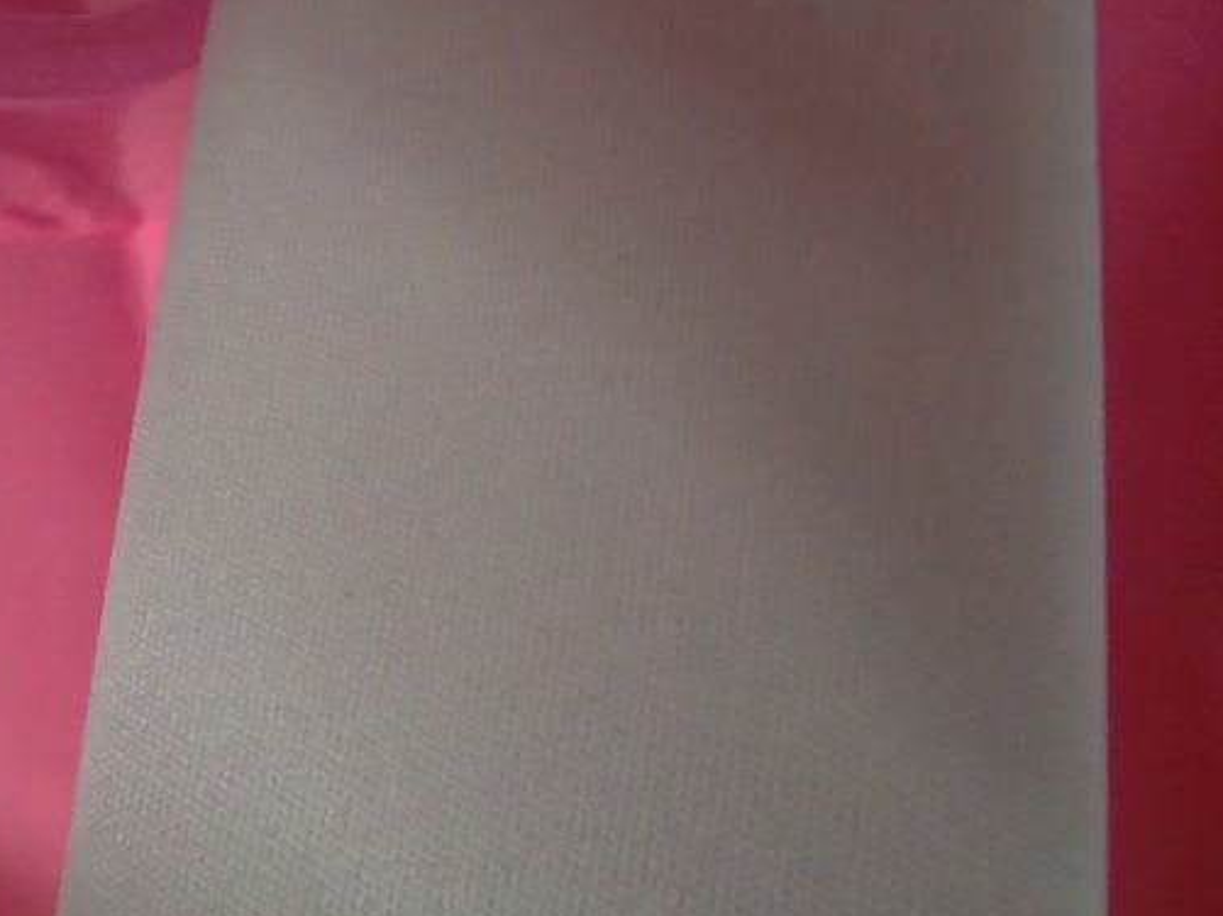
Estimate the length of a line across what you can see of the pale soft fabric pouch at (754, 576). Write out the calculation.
Real size ≈ 6.6 cm
Opposite edges: (113, 576), (1102, 576)
Size in the image = 1102 − 113 = 989 px
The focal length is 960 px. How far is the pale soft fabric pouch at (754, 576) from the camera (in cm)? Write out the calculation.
Distance from the camera = focal length × real size / size in the image = 960 × 6.6 / 989 = 6.4 cm
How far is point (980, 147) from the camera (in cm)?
6.5
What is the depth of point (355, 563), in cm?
6.4
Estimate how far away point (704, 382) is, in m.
0.06
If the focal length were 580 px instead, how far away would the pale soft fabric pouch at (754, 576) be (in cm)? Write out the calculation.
Distance from the camera = focal length × real size / size in the image = 580 × 6.6 / 989 = 3.9 cm
